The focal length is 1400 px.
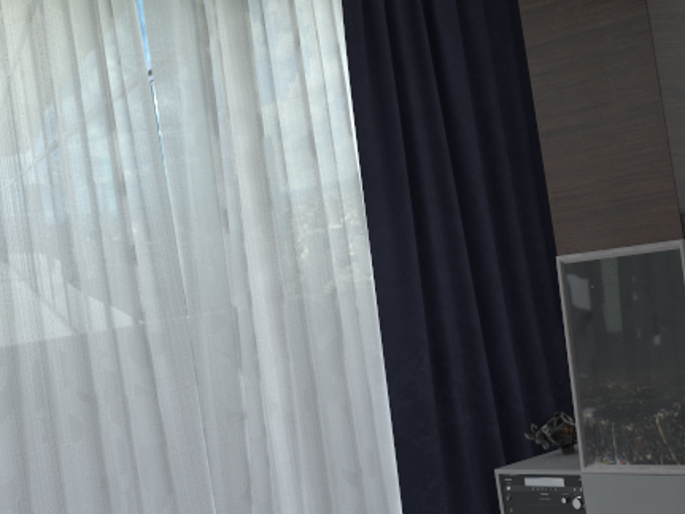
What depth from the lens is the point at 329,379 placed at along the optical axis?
17.9ft

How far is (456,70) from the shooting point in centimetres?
601

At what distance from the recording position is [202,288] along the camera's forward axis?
16.9ft

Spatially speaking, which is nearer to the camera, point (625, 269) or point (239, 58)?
point (625, 269)

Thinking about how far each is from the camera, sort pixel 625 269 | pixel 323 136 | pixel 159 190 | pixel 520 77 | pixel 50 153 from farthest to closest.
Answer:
1. pixel 520 77
2. pixel 323 136
3. pixel 159 190
4. pixel 50 153
5. pixel 625 269

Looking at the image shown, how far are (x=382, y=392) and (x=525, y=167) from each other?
1.31 m

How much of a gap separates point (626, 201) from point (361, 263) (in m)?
1.53

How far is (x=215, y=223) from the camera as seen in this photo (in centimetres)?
513

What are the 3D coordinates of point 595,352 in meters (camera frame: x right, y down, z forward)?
(0.81, 0.30, 4.48)

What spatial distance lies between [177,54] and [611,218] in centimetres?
175

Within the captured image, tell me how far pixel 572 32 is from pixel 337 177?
4.63 feet

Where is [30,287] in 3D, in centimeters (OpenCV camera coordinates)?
(-102, 10, 464)

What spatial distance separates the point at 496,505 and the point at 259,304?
4.75 feet

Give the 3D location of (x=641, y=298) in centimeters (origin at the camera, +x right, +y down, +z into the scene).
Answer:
(92, 13, 433)

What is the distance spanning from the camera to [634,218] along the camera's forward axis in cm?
433

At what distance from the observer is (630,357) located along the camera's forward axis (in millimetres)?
4371

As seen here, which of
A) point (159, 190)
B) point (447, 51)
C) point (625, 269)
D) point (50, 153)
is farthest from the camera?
point (447, 51)

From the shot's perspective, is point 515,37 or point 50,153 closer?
point 50,153

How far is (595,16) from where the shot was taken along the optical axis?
436cm

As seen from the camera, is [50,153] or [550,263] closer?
[50,153]

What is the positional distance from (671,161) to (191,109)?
1.84 meters

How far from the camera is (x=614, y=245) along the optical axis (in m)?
4.40

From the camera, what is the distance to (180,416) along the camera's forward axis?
4.98 metres
